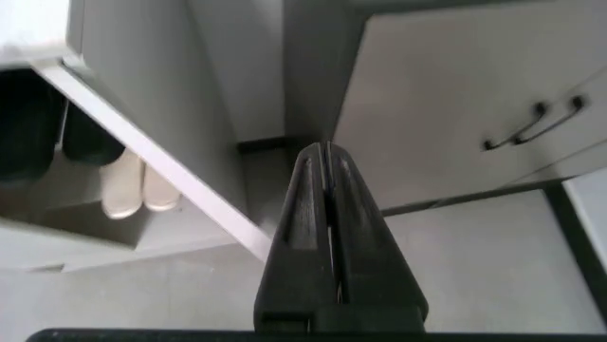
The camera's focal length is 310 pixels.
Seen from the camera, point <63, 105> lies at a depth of 40.6 centimetres.
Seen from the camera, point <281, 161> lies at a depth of 111.8 centimetres.
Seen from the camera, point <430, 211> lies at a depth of 106.5 centimetres.
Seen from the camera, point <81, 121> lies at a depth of 39.2 centimetres.
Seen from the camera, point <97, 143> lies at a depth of 39.2 centimetres.
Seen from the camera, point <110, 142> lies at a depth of 40.4 centimetres.
